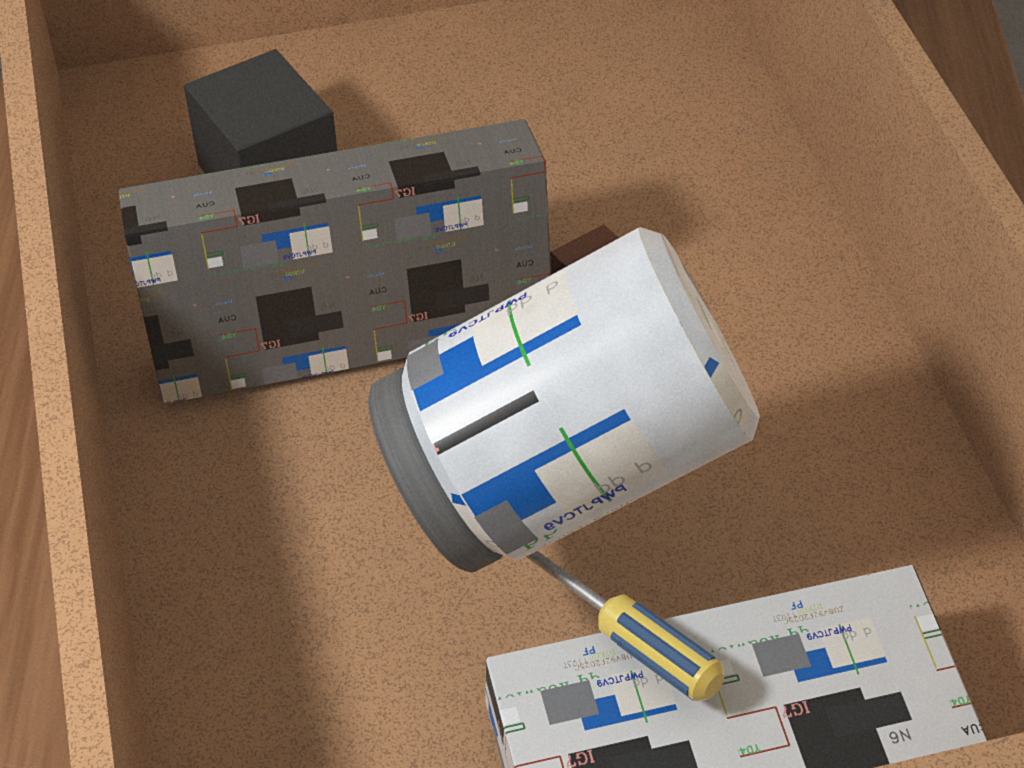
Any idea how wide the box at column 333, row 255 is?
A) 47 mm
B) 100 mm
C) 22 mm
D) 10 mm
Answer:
B
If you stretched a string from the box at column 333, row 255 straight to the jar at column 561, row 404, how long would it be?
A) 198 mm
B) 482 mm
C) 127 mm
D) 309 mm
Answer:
A
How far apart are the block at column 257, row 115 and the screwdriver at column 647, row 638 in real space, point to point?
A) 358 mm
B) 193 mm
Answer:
A
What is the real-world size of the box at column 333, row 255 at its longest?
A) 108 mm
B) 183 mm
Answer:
B
